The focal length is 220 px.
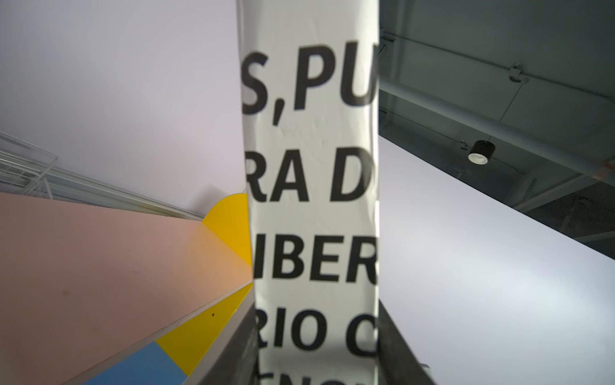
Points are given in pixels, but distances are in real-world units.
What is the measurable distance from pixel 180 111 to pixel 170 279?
0.321 m

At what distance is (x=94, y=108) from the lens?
0.345m

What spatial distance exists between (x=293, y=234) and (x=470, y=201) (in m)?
0.696

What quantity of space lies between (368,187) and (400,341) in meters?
0.047

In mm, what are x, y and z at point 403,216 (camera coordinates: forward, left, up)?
(623, -267, -74)

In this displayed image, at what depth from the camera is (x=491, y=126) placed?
5.637 ft

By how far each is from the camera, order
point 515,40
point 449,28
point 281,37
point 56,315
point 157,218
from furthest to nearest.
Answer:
point 449,28 > point 515,40 > point 157,218 > point 56,315 > point 281,37

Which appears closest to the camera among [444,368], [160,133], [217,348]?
[160,133]

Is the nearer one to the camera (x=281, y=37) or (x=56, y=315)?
(x=281, y=37)

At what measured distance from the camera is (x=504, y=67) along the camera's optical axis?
201.6 centimetres

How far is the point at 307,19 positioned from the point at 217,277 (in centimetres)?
39.0

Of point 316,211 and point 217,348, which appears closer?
point 316,211

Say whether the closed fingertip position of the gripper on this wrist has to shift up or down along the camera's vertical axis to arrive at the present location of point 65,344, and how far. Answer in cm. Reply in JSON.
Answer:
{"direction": "down", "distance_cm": 4.6}

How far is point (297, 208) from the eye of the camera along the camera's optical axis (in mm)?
66

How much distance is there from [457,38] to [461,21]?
0.147 meters

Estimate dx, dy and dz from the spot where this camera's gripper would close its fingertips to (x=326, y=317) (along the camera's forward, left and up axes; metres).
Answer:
(-0.027, -0.006, 0.014)

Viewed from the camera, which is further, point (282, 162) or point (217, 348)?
point (217, 348)

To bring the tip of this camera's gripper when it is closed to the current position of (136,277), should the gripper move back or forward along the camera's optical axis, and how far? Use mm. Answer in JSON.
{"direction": "forward", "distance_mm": 146}

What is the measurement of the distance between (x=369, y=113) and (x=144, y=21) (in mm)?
470

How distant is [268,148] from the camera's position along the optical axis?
65 mm

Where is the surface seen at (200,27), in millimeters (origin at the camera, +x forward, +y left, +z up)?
(411, 213, 288)

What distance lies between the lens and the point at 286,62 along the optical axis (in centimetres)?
6.3

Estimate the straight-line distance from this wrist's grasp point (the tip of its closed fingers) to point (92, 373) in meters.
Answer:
0.169

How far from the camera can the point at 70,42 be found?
300mm

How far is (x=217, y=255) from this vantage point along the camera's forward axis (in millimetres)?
445

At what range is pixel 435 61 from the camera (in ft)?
7.842

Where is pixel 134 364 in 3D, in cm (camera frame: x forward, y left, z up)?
(43.6, 35.9, -33.2)
